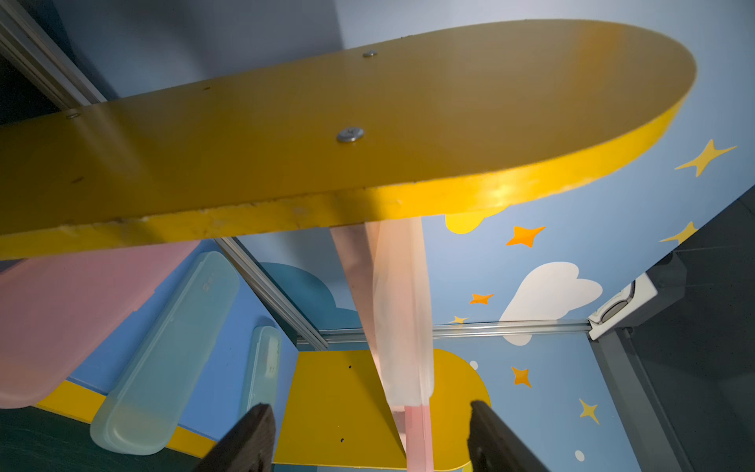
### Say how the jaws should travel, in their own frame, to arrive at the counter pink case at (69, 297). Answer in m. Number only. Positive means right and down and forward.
[-0.231, 0.028, 0.104]

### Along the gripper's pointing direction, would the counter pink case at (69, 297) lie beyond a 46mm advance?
yes

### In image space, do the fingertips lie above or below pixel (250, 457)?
above

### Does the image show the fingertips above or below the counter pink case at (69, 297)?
below

